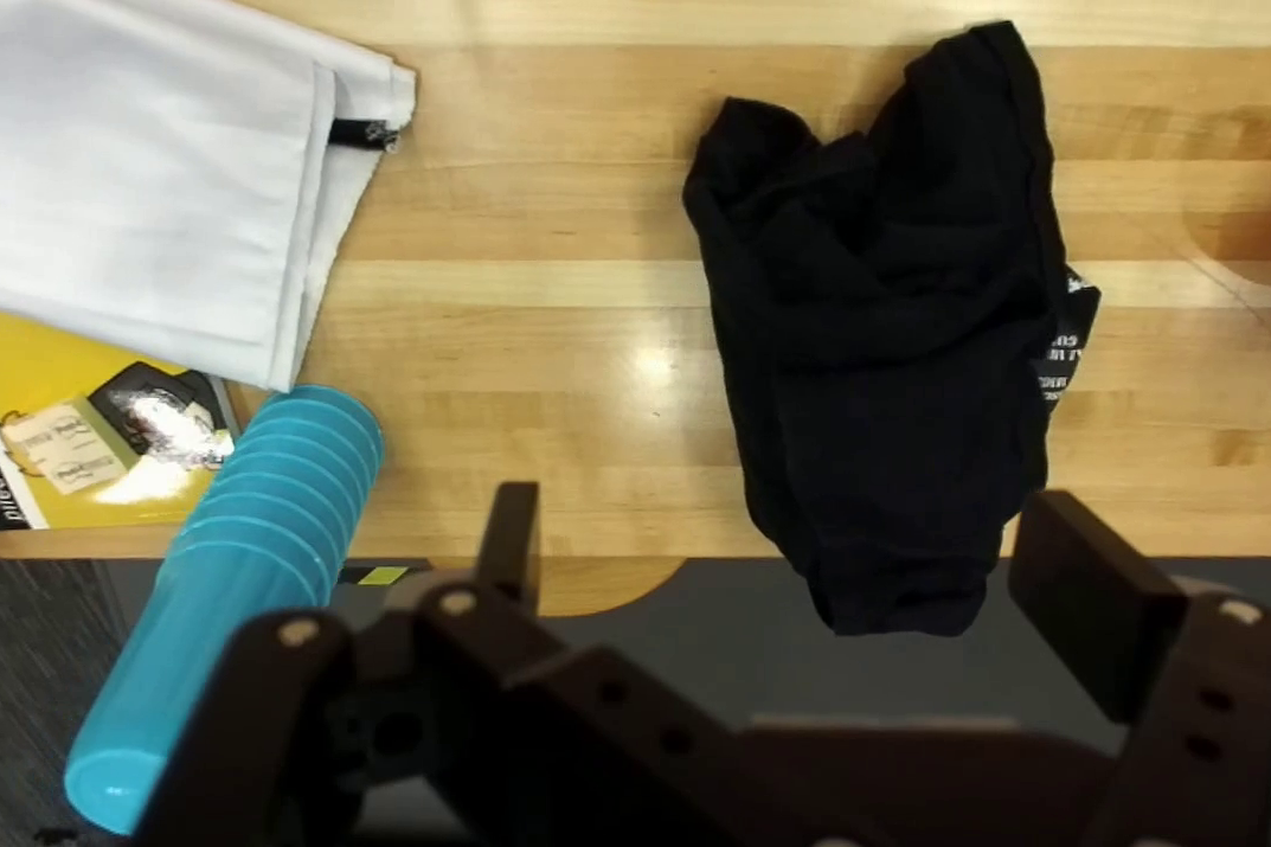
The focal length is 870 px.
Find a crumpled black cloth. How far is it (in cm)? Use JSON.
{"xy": [883, 332], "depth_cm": 34.5}
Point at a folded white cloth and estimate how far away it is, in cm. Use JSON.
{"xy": [102, 178], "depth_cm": 39.7}
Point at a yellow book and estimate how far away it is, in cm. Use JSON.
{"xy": [78, 416], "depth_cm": 48.0}
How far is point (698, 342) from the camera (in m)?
0.48
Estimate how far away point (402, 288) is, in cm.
46.1
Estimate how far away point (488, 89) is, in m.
0.41
